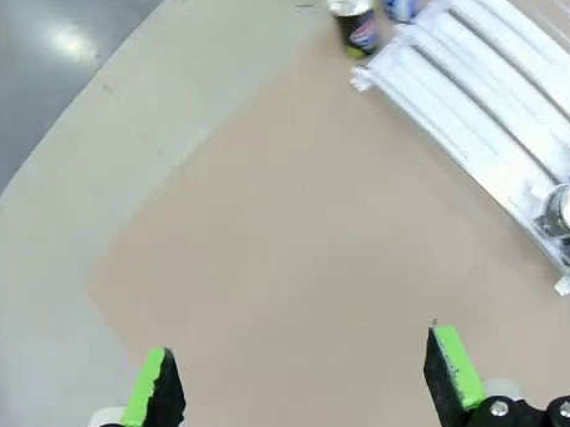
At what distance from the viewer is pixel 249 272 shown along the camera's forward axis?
0.576m

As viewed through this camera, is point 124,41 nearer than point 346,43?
No

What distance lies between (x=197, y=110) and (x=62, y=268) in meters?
0.856

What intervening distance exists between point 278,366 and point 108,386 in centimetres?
135.3

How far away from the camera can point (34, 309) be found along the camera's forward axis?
5.709 ft

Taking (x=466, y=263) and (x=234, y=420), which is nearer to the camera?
(x=466, y=263)

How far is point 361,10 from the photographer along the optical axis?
45.2 cm

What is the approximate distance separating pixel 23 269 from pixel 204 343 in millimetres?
1590

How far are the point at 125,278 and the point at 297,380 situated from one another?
0.281 m

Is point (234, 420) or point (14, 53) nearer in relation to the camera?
point (234, 420)

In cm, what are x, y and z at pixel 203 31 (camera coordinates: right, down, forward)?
(-31.1, -70.4, 164.6)

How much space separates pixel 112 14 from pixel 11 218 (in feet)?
3.394

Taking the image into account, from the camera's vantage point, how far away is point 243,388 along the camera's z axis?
22.32 inches

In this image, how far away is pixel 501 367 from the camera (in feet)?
1.603

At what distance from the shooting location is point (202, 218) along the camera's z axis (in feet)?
1.961

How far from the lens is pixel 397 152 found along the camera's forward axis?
54.0 cm

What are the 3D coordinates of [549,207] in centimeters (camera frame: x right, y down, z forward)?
(27.5, -0.6, 41.9)

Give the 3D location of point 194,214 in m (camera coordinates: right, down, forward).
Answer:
(-0.121, 0.002, 0.601)

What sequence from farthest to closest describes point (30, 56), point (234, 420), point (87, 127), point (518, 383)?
point (30, 56), point (87, 127), point (234, 420), point (518, 383)

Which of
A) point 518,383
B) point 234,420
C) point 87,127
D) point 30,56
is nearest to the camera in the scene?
point 518,383

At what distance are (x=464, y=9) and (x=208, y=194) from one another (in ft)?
1.387

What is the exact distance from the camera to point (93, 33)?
1.808 m

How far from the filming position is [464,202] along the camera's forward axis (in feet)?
1.693
